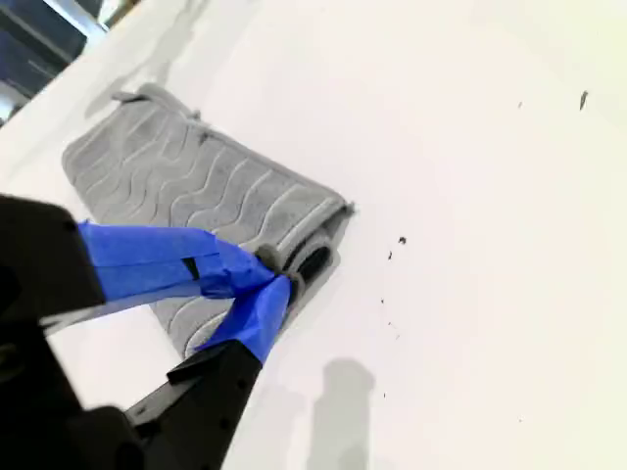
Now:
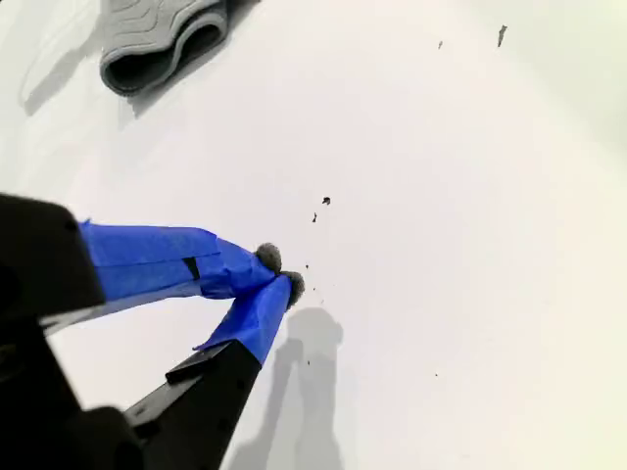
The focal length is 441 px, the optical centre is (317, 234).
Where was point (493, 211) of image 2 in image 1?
[573, 264]
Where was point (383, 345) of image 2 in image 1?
[456, 385]
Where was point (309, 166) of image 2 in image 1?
[385, 208]
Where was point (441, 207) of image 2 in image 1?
[519, 256]
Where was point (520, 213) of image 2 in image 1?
[601, 269]
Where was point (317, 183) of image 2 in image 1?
[393, 224]
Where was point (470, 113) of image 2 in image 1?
[550, 169]
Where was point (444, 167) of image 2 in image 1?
[522, 219]
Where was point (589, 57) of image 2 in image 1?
out of view
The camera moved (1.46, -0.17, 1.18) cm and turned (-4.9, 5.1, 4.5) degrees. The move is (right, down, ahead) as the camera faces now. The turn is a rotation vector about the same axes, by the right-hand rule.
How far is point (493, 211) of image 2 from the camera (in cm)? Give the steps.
Match in image 1: (573, 264)
Lens distortion: small
Without the rotation = (573, 264) rotated by (4.9, -5.1, -4.5) degrees = (523, 208)
Shift in x = 523 − 493 = 30 px
Pixels from centre = 523 − 317 = 206 px
Depth = (focal length × move right − pixels from centre × move ahead) ÷ shift = (441 × 1.46 − 206 × 1.18) ÷ 30 = (643.86 − 243.08) ÷ 30 = 400.78 ÷ 30 = 13.4 cm
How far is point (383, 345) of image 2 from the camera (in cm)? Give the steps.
Match in image 1: (456, 385)
Lens distortion: small
Without the rotation = (456, 385) rotated by (4.9, -5.1, -4.5) degrees = (421, 332)
Shift in x = 421 − 383 = 38 px
Pixels from centre = 421 − 317 = 104 px
Depth = (focal length × move right − pixels from centre × move ahead) ÷ shift = (441 × 1.46 − 104 × 1.18) ÷ 38 = (643.86 − 122.72) ÷ 38 = 521.14 ÷ 38 = 13.7 cm
